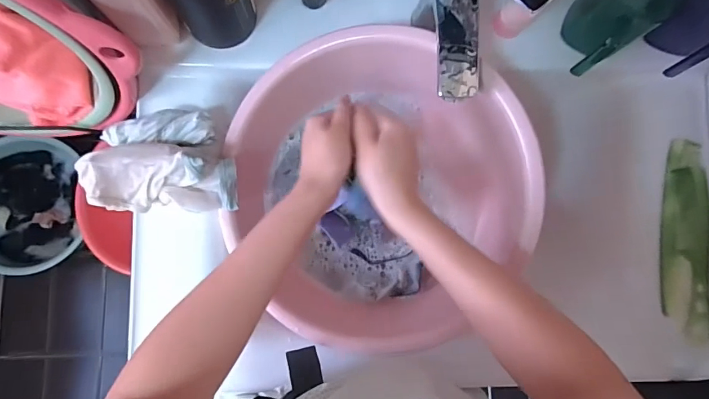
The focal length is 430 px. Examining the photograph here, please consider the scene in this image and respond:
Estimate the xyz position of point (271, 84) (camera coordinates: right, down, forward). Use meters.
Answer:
(-0.096, -0.132, 0.494)

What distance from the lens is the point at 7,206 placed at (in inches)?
51.37

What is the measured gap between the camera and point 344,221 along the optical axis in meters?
0.535

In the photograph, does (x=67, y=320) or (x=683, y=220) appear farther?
(x=67, y=320)

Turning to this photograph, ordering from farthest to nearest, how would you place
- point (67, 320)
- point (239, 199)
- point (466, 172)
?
point (67, 320) > point (466, 172) > point (239, 199)

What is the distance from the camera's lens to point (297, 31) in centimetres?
54.9

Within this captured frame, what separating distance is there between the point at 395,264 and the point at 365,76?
245mm

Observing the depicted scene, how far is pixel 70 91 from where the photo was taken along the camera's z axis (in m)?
0.515

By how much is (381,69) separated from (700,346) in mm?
514

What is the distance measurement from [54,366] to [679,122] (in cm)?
166.7

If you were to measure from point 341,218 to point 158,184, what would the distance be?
8.29 inches

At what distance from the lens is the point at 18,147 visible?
1.303 metres

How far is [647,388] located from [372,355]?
35.7 cm

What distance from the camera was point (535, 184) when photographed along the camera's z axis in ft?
1.368

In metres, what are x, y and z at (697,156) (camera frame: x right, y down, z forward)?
(0.425, -0.053, 0.532)

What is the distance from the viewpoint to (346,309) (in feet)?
1.697

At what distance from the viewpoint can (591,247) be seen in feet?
1.954

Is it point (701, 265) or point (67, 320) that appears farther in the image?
point (67, 320)

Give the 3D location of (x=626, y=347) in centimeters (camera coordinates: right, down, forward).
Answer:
(34.8, 19.0, 54.9)

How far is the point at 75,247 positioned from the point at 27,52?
0.917 meters

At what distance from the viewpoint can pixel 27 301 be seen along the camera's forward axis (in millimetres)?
1335

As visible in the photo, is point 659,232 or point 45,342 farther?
point 45,342

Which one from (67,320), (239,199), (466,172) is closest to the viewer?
(239,199)
